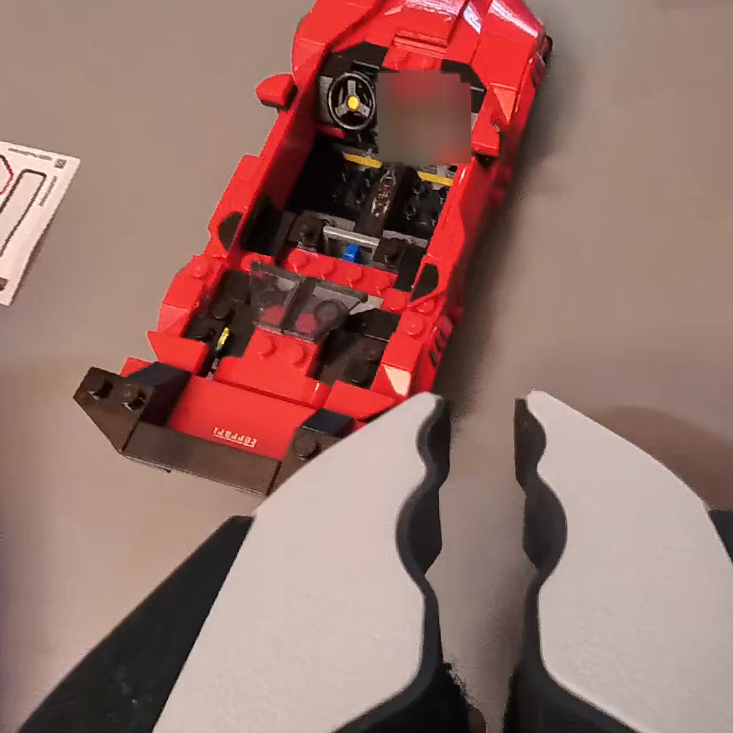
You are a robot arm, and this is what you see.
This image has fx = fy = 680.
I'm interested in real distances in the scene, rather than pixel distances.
1. Find the distance between pixel <186, 724> and pixel <452, 707>.
103 mm
2. Looking at this photo, what's the depth of pixel <679, 426>?
170 mm
3. What distance separates pixel <208, 143> from the camera?
236 mm
4. What distance separates pixel <349, 586> from the camera?
83 mm
5. How much farther than pixel <186, 724> is pixel <452, 707> from the camera?
83 mm
6. closer one? pixel <603, 128> / pixel <697, 732>
pixel <697, 732>
